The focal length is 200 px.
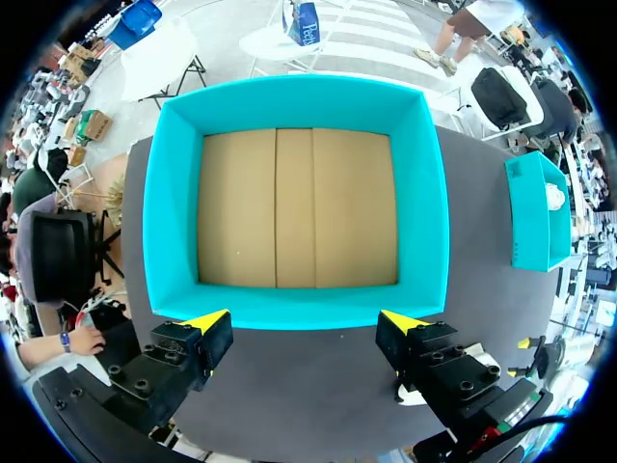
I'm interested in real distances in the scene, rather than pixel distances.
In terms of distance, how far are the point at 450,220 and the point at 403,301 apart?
0.739ft

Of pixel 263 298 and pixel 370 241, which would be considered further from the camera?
pixel 370 241

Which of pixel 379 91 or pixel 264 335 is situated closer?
pixel 379 91

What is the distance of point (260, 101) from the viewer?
0.798 ft

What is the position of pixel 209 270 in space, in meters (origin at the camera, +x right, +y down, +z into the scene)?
(-0.172, 0.061, 0.331)

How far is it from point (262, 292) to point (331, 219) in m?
0.162

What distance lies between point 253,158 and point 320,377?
438 mm

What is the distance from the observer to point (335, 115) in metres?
0.285

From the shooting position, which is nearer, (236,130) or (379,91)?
(379,91)

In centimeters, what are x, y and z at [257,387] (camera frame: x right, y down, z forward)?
(-10.3, 32.2, 33.9)

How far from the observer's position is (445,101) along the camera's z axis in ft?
3.660

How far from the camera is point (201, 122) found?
10.84 inches

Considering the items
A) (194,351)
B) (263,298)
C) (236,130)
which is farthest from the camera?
(236,130)

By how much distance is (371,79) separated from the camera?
7.74 inches

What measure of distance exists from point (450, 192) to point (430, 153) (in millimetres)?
193

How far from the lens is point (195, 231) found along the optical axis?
0.326m

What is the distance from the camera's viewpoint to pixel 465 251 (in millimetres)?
343

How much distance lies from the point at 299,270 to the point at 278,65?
5.034 feet

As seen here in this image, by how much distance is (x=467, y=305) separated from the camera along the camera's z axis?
1.129 feet

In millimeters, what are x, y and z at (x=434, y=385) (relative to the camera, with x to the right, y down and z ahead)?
(41, 48, 43)

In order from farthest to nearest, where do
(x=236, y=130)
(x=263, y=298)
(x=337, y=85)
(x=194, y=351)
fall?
(x=236, y=130), (x=263, y=298), (x=337, y=85), (x=194, y=351)

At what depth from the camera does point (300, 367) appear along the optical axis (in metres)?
0.340

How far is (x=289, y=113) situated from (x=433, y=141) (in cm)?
21.6
